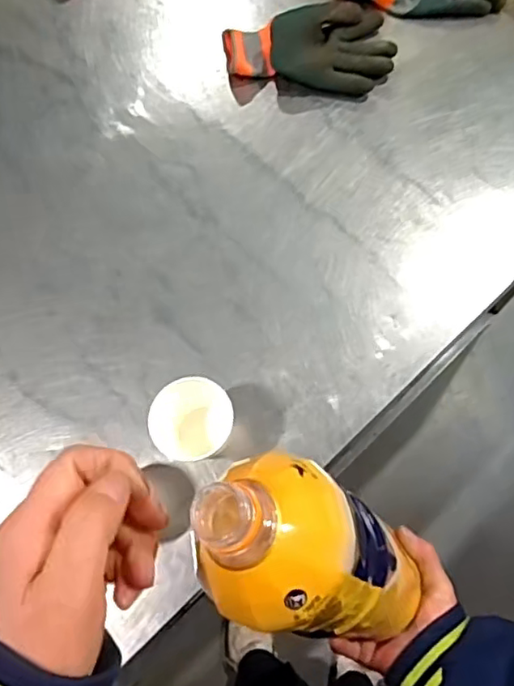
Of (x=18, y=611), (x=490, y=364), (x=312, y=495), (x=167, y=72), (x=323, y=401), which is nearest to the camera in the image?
(x=18, y=611)

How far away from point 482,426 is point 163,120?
3.121ft

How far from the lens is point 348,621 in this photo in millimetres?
343

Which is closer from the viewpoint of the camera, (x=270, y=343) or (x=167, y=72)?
(x=270, y=343)

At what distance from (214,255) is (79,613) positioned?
463 mm

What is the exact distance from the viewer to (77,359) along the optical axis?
0.628 m

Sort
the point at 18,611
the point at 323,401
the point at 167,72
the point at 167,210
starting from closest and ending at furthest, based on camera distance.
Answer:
the point at 18,611, the point at 323,401, the point at 167,210, the point at 167,72

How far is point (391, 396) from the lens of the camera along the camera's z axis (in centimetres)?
59.3

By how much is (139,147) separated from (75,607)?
57.8cm

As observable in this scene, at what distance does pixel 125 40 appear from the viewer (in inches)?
29.54

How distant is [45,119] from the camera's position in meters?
0.727

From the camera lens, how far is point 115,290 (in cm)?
64.2

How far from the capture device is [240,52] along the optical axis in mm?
697

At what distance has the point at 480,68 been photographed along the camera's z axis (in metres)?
0.686

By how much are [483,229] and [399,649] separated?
42.6cm

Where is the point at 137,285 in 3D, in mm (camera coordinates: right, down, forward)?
(-130, -63, 639)

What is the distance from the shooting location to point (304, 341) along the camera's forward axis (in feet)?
2.012

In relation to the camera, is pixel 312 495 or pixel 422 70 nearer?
pixel 312 495

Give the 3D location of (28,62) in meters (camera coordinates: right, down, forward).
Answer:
(-0.293, -0.360, 0.750)

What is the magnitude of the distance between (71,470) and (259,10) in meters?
0.680

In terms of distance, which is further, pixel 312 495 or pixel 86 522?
pixel 312 495

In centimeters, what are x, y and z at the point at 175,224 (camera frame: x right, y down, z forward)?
(-9.2, -13.3, 65.7)

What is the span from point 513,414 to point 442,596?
923mm
